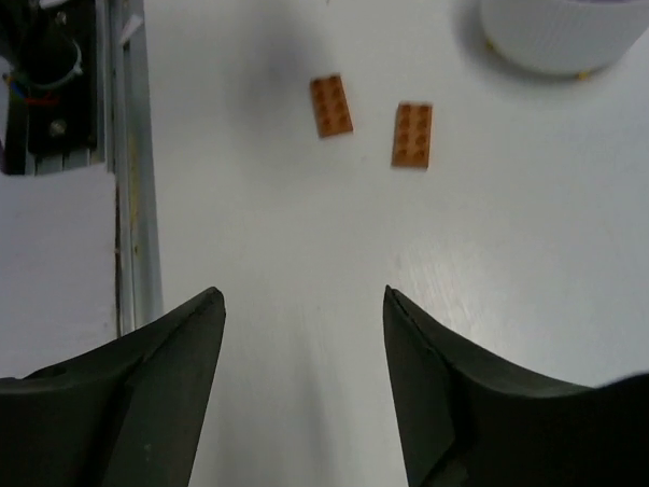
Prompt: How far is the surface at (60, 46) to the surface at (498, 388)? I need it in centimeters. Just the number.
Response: 51.1

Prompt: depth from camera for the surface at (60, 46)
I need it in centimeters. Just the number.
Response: 42.1

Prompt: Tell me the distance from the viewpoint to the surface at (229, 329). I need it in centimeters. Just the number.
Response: 35.7

